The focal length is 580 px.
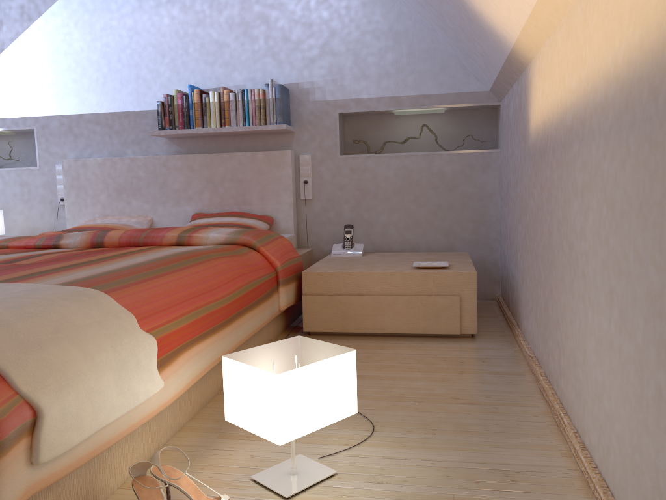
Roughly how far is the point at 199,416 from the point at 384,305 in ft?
3.90

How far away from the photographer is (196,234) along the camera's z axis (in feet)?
9.28

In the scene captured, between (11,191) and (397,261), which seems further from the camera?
(11,191)

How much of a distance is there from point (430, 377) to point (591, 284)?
3.08 feet

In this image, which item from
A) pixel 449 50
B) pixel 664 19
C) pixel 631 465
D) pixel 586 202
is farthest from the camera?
pixel 449 50

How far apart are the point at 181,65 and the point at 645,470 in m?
3.63

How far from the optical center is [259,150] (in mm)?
3846

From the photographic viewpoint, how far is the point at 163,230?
115 inches

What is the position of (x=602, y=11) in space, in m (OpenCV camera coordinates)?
(0.62, -0.55, 1.34)

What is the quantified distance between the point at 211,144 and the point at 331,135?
32.7 inches

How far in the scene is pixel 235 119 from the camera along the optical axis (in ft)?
11.9

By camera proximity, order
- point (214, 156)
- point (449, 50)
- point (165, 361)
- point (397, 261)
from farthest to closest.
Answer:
point (214, 156), point (449, 50), point (397, 261), point (165, 361)

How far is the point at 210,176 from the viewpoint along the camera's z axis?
3823 millimetres

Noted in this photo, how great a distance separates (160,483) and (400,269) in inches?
66.2

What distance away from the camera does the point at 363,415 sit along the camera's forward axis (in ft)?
6.23

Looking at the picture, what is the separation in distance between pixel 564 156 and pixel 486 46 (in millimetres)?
1203

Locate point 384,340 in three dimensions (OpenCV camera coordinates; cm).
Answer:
(25, 44, 281)

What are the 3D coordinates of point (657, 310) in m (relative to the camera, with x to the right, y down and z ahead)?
(0.57, 0.11, 1.01)

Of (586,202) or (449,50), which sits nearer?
(586,202)

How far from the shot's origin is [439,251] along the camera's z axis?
12.2 ft

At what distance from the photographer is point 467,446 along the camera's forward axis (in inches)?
65.0

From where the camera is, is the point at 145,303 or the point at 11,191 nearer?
the point at 145,303

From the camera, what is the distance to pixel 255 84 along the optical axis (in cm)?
380
